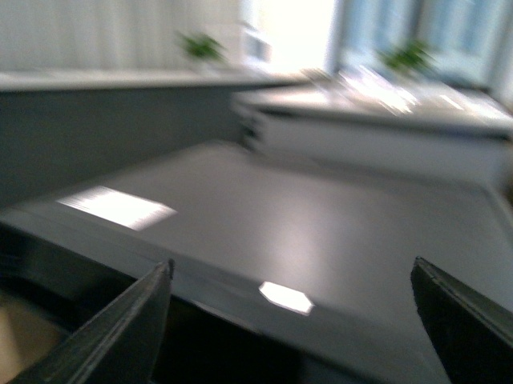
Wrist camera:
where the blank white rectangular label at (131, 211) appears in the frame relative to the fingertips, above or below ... above
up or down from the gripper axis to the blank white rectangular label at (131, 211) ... down
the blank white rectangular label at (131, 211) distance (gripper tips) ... 40cm
